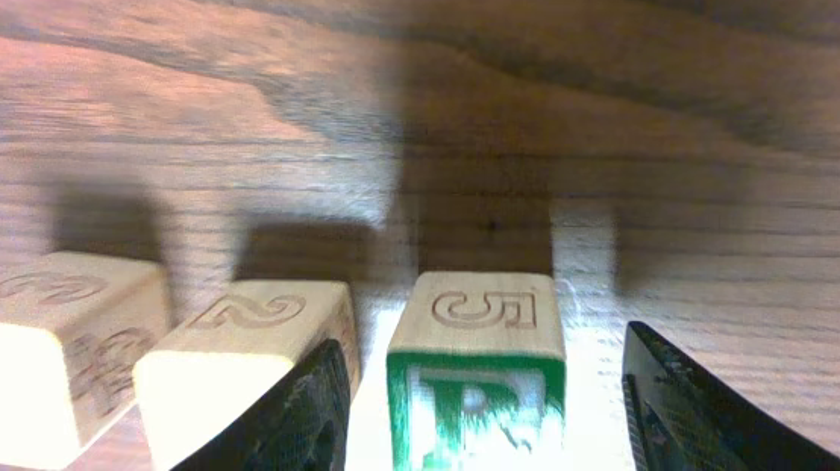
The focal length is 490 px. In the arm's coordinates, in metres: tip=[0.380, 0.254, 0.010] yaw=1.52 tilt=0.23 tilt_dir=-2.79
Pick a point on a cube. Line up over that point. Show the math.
Cube: at (473, 364)
Going straight down, the gripper lands at: (470, 376)
Error right in the image ≈ 0.002 m
Error up in the image ≈ 0.010 m
Image right, in the arm's axes = (cos(yaw), sin(yaw)) = (cos(1.52), sin(1.52)) = (0.051, 0.999)
Image up, in the arm's axes = (-sin(yaw), cos(yaw)) = (-0.999, 0.051)
Move = error right · image right + error up · image up = 0.002 · (0.051, 0.999) + 0.010 · (-0.999, 0.051) = (-0.010, 0.003) m
Goal = tip + move = (0.380, 0.254) + (-0.010, 0.003) = (0.370, 0.257) m
Distance to move = √((-0.010)² + 0.003²) = 0.010 m
Already lined up (within 0.02 m)? 0.010 < 0.02, so yes
